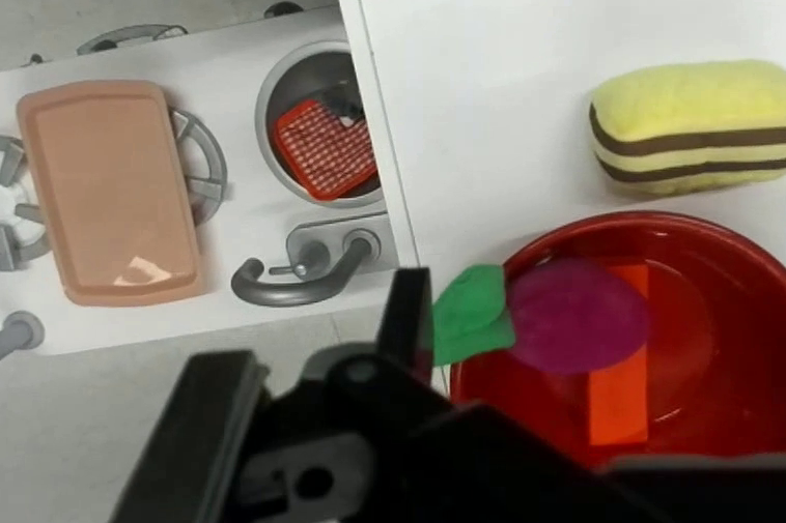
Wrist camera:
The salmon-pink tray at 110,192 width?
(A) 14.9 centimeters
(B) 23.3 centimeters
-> A
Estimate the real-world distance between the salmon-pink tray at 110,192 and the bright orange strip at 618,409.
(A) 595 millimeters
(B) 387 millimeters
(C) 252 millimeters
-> A
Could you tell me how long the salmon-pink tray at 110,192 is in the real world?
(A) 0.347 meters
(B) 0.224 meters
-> B
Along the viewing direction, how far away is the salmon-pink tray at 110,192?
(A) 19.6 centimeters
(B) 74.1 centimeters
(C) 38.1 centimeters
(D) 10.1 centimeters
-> B
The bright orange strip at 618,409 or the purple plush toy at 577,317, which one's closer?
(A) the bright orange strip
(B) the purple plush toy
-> B
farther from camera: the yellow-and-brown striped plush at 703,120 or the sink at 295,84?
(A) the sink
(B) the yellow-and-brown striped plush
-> A
